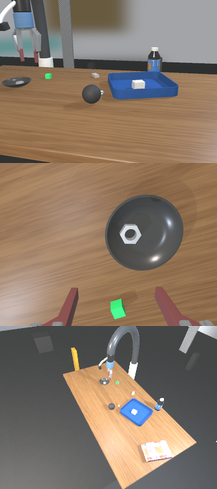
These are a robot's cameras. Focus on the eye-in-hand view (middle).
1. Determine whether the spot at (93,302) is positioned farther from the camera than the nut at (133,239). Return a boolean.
True
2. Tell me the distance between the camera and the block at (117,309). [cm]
Approx. 23.5 cm
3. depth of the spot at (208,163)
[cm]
Approx. 18.8 cm
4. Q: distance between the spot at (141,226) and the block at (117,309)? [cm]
Approx. 13.7 cm
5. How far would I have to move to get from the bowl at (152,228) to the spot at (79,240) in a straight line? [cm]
Approx. 11.1 cm
